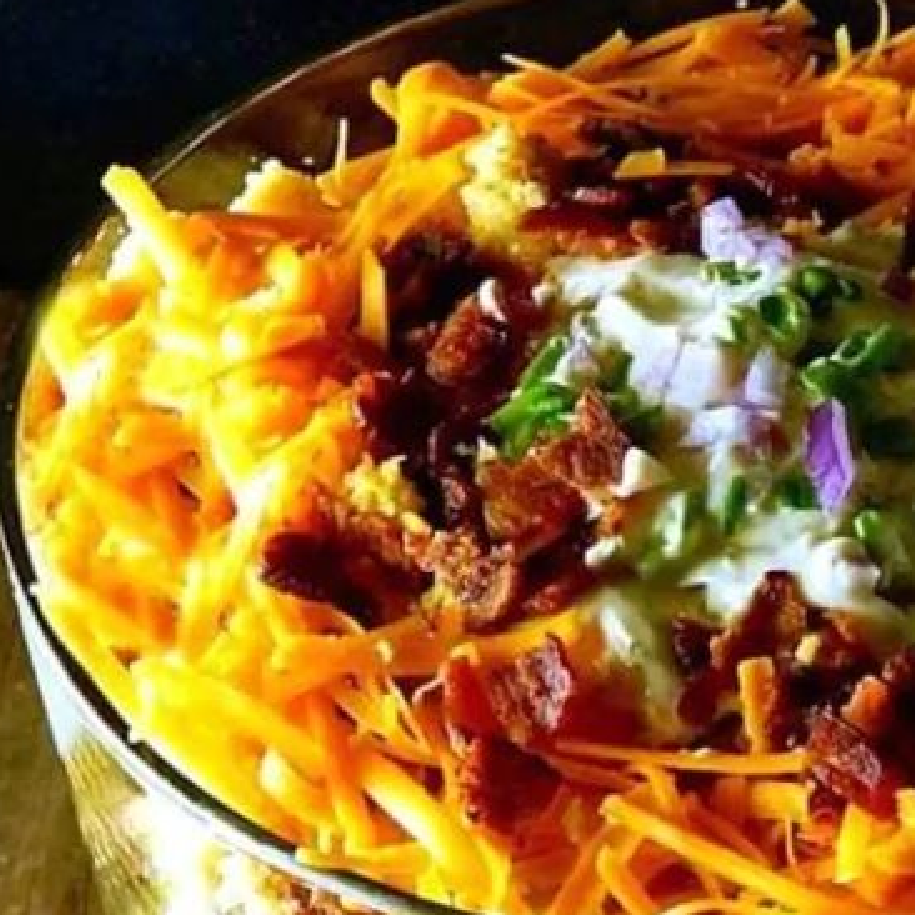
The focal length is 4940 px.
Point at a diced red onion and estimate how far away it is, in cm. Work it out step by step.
Position in the image: (831, 456)
Edge pixels: (828, 401), (833, 511)
Span in pixels = √((833 - 828)² + (511 - 401)²) = 110 px
Actual span ≈ 1.6 cm
Distance = focal length · actual span / span in pixels = 4940 · 1.6 / 110 = 71.9 cm
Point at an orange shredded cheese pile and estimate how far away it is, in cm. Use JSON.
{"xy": [681, 833], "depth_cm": 66.5}
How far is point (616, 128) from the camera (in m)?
0.781
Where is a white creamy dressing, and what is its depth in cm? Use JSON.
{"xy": [758, 448], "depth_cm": 70.8}
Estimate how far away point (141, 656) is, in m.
0.701
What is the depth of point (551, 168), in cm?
76.5
